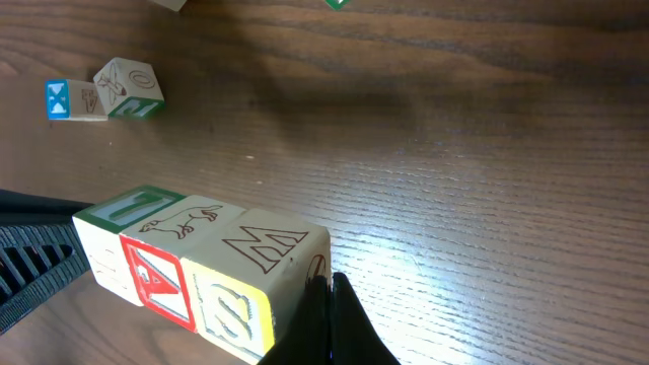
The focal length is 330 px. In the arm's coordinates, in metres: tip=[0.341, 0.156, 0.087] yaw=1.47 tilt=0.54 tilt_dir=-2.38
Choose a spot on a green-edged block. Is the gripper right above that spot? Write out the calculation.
Green-edged block: pixel (138, 107)
Where the gripper would land: (394, 230)
Gap right in the image ≈ -0.183 m
Gap up in the image ≈ 0.075 m
Image right, in the arm's axes = (cos(yaw), sin(yaw)) = (cos(1.47), sin(1.47)) = (0.101, 0.995)
Image up, in the arm's axes = (-sin(yaw), cos(yaw)) = (-0.995, 0.101)
Move = gap right · image right + gap up · image up = -0.183 · (0.101, 0.995) + 0.075 · (-0.995, 0.101) = (-0.093, -0.175) m
Goal = tip + move = (0.341, 0.156) + (-0.093, -0.175) = (0.248, -0.019) m
Length of the move = √((-0.093)² + (-0.175)²) = 0.198 m
Lined up (within 0.02 m)? 0.198 ≥ 0.02, so no
